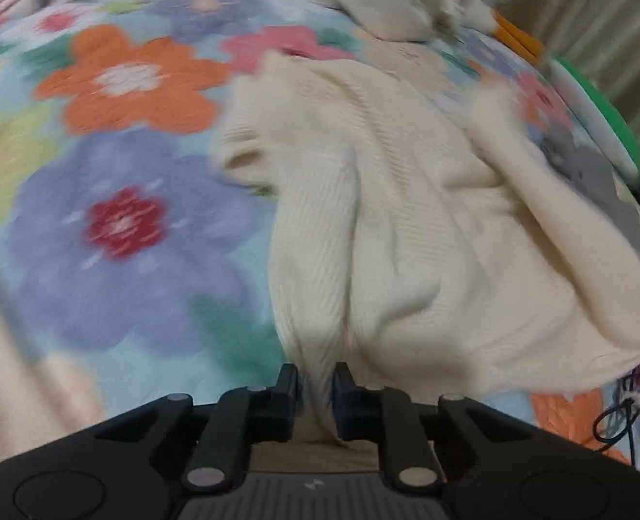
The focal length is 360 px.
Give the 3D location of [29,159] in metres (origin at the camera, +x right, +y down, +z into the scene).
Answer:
(-0.192, -0.072, 0.175)

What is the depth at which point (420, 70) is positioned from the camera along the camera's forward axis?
1.376ft

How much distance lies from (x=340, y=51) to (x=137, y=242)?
1.065 ft

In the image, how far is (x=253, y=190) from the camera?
0.724ft

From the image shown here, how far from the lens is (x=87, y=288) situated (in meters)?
0.157

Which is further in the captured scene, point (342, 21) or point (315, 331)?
point (342, 21)

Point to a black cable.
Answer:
[625, 411]

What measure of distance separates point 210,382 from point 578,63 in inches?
49.92

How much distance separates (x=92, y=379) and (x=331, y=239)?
0.427ft

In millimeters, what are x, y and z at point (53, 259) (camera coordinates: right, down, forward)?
(-143, -3, 155)

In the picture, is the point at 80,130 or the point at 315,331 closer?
the point at 315,331

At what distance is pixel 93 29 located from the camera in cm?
25.2

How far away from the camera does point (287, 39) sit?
0.347 m

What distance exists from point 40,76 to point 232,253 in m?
0.247

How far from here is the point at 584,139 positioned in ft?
1.969

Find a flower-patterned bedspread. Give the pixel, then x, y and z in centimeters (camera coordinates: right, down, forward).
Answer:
[126,222], at (-10.9, -2.3, 18.2)

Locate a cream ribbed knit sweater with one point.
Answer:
(407, 222)

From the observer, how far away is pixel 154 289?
170 mm

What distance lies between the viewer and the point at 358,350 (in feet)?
0.491

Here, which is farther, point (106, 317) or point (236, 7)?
point (236, 7)
